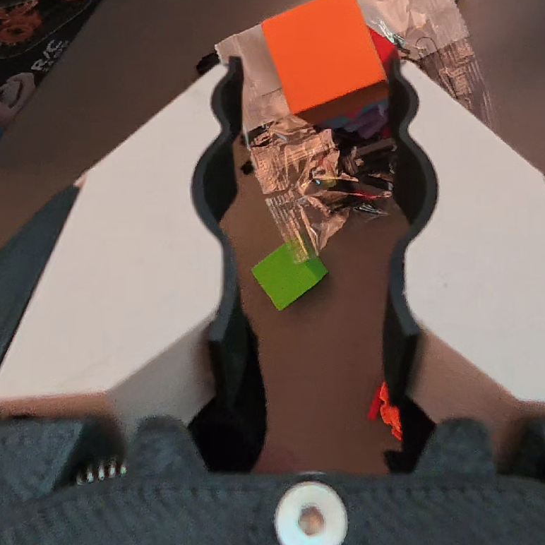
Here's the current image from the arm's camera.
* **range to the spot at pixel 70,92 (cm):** 32.7
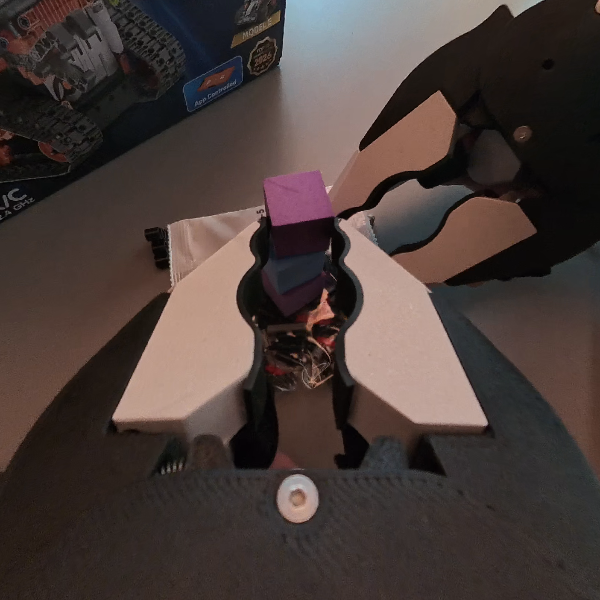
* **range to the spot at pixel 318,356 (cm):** 19.2
